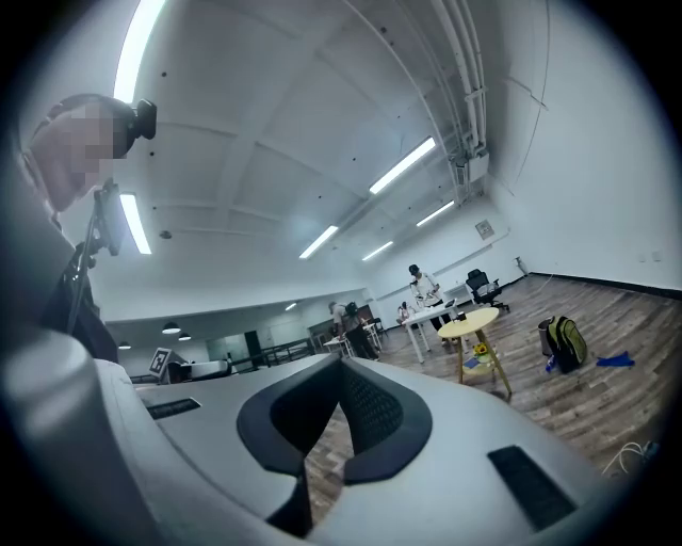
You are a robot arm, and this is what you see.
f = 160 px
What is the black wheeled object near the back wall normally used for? It is an office chair, used for sitting on, usually at a desk.
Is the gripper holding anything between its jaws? No, there is nothing between the gripper's jaws.
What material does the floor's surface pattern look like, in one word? Wood
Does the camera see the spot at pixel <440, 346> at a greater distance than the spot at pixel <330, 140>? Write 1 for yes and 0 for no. 1
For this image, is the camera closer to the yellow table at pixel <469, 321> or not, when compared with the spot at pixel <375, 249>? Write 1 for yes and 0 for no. 1
